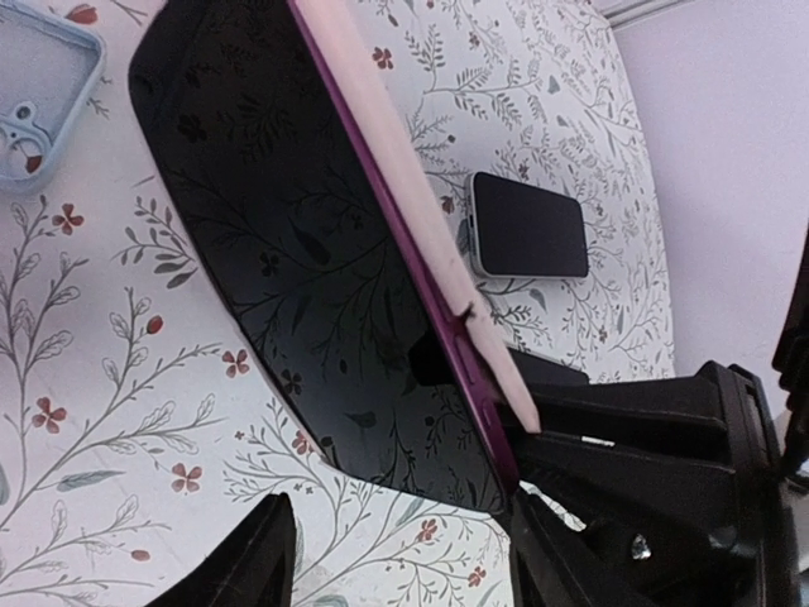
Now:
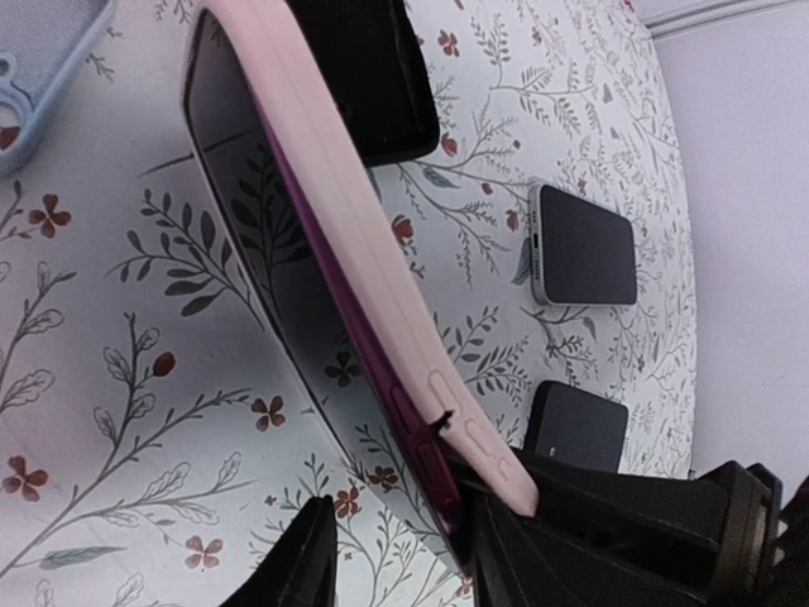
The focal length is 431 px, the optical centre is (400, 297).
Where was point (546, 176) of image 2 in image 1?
[484, 165]
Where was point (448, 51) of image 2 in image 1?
[382, 64]
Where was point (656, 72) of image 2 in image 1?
[615, 60]
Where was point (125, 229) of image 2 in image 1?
[123, 226]
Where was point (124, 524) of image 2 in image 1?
[124, 451]
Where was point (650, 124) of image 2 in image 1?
[606, 110]
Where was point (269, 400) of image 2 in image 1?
[236, 352]
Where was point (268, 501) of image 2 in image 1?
[238, 436]
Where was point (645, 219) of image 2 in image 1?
[600, 199]
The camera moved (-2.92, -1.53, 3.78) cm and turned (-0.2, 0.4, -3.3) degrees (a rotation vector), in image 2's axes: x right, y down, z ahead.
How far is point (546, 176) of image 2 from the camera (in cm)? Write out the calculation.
In image 1: (484, 165)
Lens distortion: too large to triangulate
Estimated depth ≈ 24.8 cm
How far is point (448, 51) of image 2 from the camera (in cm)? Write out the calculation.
In image 1: (382, 64)
Lens distortion: too large to triangulate
Estimated depth ≈ 19.7 cm
